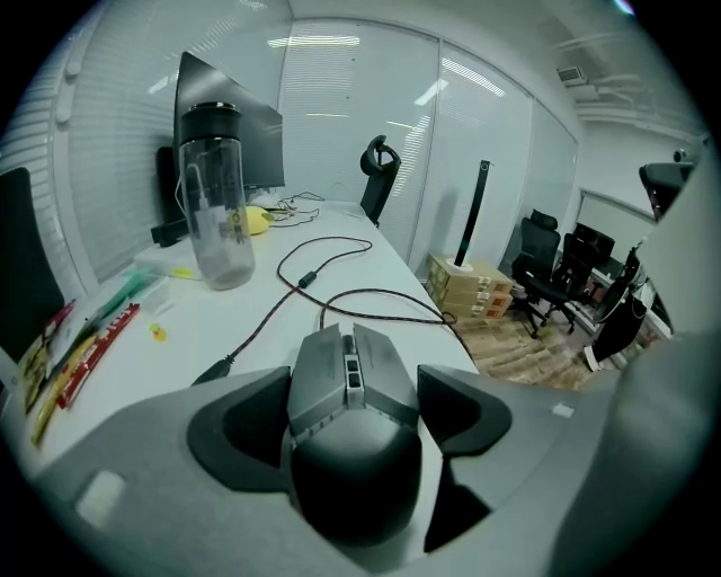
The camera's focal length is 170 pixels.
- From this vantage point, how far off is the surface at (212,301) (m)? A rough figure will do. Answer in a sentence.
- The camera's distance to the surface at (212,301) comes out to 0.16 metres.
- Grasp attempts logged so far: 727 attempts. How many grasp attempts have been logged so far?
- So far, 727 attempts have been logged.
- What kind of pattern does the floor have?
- The floor has a brown wood-grain pattern.
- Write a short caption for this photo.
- Gripper around a mouse on an office desk
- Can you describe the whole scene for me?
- A fisheye view shows a white desk in an office, with a dark computer mouse between the gripper's jaws and a cable looping across the desktop. A clear bottle with a black lid stands near a monitor, and some colourful packets lie on the left. Beyond the desk are glass partitions, stacked cardboard boxes and black office chairs on a wood-look floor.
